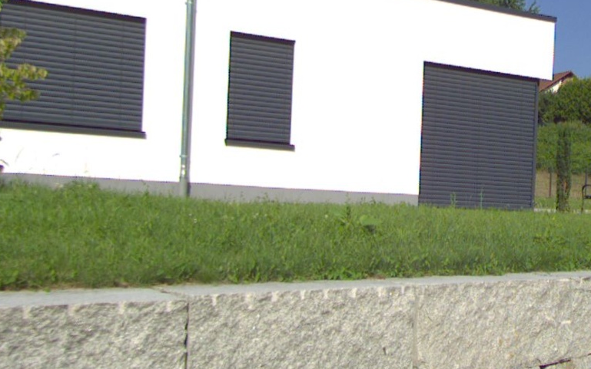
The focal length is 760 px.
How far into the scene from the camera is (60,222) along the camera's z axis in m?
4.42

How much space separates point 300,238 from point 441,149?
7.43 m

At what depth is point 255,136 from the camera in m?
10.8

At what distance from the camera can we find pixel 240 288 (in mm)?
3341

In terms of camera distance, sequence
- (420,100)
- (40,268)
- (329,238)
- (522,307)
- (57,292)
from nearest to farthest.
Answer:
(57,292), (40,268), (522,307), (329,238), (420,100)

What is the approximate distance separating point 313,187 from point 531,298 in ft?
22.1

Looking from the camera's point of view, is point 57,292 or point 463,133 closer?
point 57,292

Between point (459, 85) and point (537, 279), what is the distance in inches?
309

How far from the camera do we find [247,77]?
424 inches

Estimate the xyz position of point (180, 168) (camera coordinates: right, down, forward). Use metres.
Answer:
(-1.46, -0.19, 10.35)

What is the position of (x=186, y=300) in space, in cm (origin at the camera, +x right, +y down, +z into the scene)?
(-43, 45, 319)

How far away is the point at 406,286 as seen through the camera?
3.88 meters

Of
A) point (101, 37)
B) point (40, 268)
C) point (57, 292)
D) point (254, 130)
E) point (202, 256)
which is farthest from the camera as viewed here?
point (254, 130)

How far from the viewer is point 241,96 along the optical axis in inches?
424

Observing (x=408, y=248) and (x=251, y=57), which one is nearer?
(x=408, y=248)

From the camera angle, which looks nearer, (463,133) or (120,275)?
(120,275)

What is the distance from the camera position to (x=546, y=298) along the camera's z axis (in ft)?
14.5

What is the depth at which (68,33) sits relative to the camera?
1007 centimetres

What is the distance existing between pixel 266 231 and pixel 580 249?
2.52 metres

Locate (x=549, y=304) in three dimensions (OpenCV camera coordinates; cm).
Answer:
(153, 70, 442)

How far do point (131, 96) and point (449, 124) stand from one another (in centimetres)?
479

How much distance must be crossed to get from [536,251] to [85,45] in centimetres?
683

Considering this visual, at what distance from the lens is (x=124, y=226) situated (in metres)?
4.50
